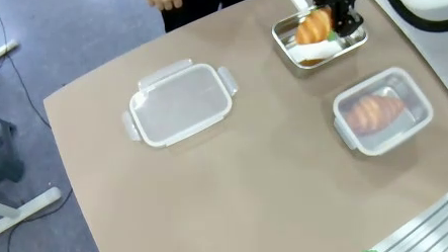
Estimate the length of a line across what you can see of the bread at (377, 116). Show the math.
Actual span ≈ 7.8 cm
Edges: (362, 97), (387, 127)
Apparent span = √((387 - 362)² + (127 - 97)²) = 39 px
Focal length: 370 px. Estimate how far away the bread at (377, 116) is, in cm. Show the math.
Distance = focal length · actual span / apparent span = 370 · 7.8 / 39 = 74.0 cm
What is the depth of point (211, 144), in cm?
68.7
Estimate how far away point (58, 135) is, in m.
0.68
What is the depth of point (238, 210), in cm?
65.2
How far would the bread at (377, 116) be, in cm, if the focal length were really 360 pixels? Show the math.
Distance = focal length · actual span / apparent span = 360 · 7.8 / 39 = 72.0 cm
